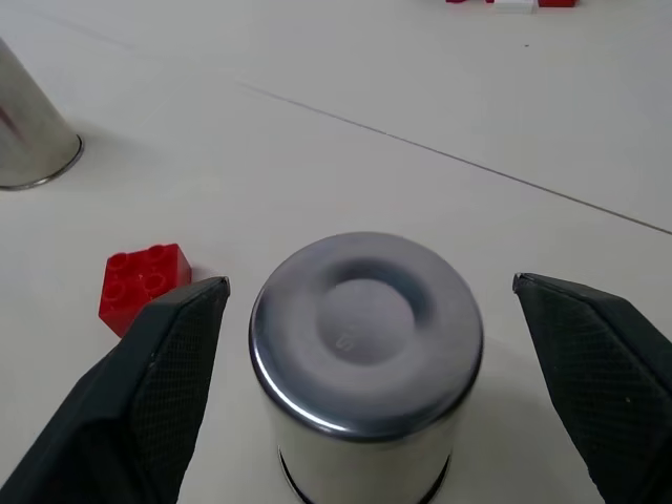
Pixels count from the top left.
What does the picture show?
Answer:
Two dark gripper fingers are on either side of an upside-down shiny metal cup on a white surface, with a red toy brick and another metal cylinder nearby.
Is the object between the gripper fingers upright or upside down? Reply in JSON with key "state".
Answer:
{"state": "upside down"}
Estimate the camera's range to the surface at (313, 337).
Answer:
About 86mm.
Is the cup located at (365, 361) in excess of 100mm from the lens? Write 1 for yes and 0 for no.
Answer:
0
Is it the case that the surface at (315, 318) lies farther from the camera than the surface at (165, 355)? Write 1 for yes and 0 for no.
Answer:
1
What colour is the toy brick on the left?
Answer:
Bright red
